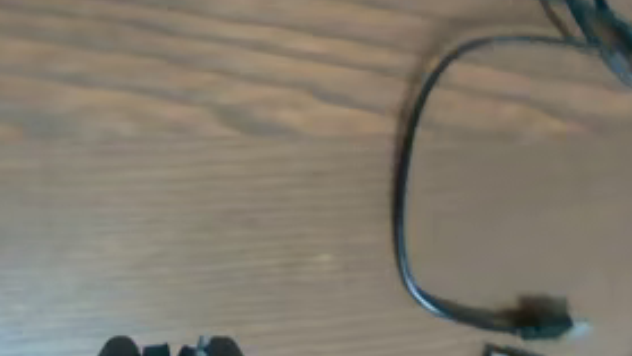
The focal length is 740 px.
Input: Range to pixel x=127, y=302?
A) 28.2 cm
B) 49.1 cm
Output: A)
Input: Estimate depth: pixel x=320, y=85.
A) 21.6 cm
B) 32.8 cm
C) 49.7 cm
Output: B)
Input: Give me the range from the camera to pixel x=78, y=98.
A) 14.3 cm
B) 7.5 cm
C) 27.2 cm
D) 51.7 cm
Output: C)
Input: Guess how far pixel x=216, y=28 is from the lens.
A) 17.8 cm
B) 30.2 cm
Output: B)
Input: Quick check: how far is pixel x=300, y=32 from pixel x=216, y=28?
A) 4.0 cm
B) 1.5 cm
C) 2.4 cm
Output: A)
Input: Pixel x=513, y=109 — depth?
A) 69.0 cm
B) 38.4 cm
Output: B)
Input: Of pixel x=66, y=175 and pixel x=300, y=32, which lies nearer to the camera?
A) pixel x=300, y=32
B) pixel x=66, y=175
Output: B)
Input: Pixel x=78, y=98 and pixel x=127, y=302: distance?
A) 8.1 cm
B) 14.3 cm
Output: A)
